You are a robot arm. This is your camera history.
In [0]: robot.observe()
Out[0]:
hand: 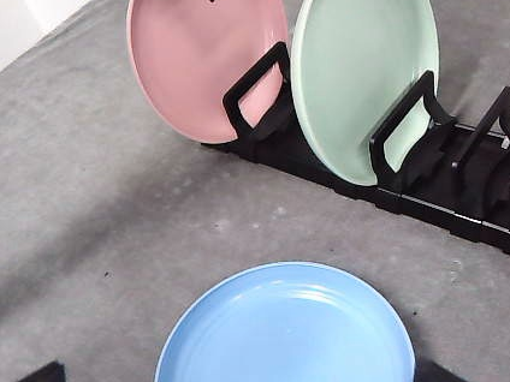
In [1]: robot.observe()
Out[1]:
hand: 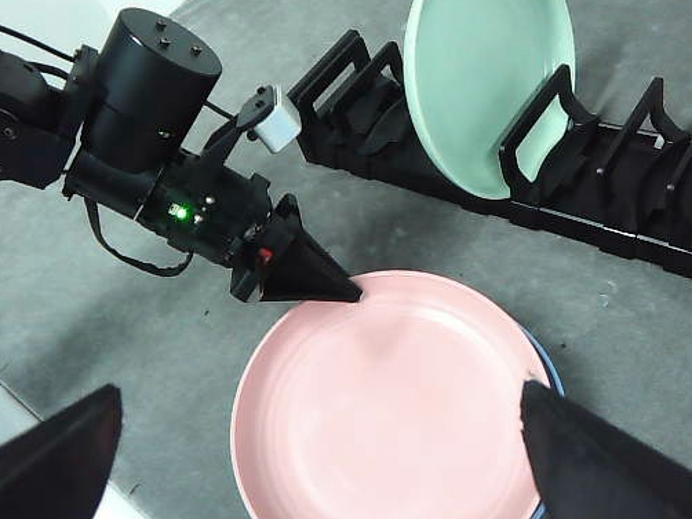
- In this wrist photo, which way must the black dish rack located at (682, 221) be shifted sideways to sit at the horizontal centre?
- left
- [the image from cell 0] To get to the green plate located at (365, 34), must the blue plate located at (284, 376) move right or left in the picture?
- right
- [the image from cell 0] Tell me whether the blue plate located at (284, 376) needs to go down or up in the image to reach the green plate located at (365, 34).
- up
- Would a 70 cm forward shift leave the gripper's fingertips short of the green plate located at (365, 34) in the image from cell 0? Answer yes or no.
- no
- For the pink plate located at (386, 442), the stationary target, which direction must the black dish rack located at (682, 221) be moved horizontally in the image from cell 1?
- left
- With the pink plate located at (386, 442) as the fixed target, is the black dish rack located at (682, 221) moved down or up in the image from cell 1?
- down
